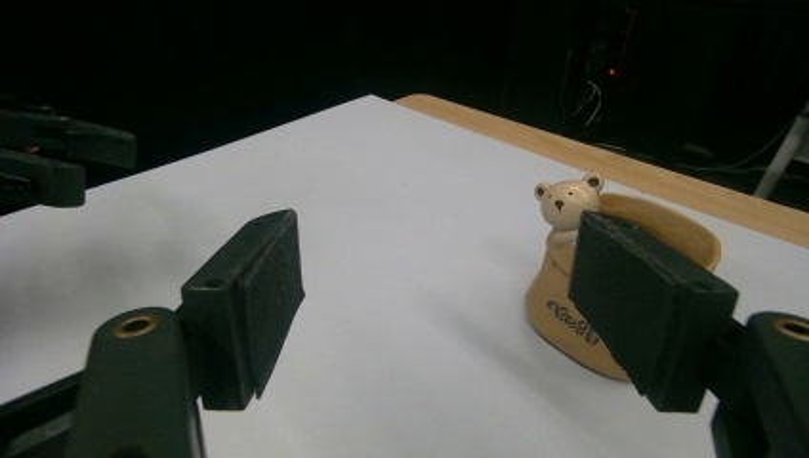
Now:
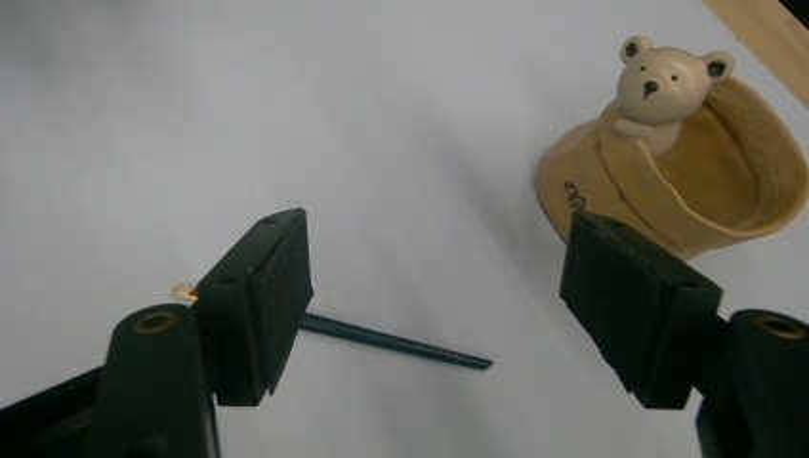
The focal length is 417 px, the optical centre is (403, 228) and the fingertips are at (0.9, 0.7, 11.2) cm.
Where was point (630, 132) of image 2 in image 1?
[566, 240]
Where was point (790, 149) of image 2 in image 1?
[691, 224]
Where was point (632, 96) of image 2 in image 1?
[552, 214]
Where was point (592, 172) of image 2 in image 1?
[560, 282]
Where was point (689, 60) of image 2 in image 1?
[575, 183]
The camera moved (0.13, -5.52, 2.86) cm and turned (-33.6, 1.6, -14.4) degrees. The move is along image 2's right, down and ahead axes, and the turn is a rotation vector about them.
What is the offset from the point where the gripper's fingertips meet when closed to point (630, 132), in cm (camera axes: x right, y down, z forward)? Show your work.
Same point in image 1: (566, 240)
Lens distortion: small
With the camera's turn undone = (566, 240) rotated by (33.6, -1.6, 14.4) degrees = (599, 22)
Disparity in y = 22 - 132 = -110 px
Pixels from centre = 22 - 228 = -206 px
Depth = (focal length · move down - pixels from centre · move ahead) / disparity = (417 · (-5.52) - (-206) · 2.86) / (-110) = (-2301.84 - (-589.16)) / (-110) = -1712.68 / (-110) = 15.6 cm
Right of the camera = (x - centre x) · depth / focal length = (630 - 403) · 15.6 / 417 = 8.5 cm
Down from the camera = (y - centre y) · depth / focal length = (132 - 228) · 15.6 / 417 = -3.6 cm
Offset = (right, down, depth) - fingertips = (8.5, -3.6, 15.6) - (0.9, 0.7, 11.2) = (7.6, -4.3, 4.4) cm
Between the fingers? no
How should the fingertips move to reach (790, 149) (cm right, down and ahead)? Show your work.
Same point in image 1: (691, 224)
Lens distortion: small
With the camera's turn undone = (691, 224) rotated by (33.6, -1.6, 14.4) degrees = (737, 41)
Disparity in y = 41 - 149 = -108 px
Pixels from centre = 41 - 228 = -187 px
Depth = (focal length · move down - pixels from centre · move ahead) / disparity = (417 · (-5.52) - (-187) · 2.86) / (-108) = (-2301.84 - (-534.82)) / (-108) = -1767.02 / (-108) = 16.4 cm
Right of the camera ≈ 15.4 cm
Down from the camera ≈ -3.1 cm
Offset = (right, down, depth) - fingertips = (15.4, -3.1, 16.4) - (0.9, 0.7, 11.2) = (14.5, -3.8, 5.2) cm
Between the fingers? no
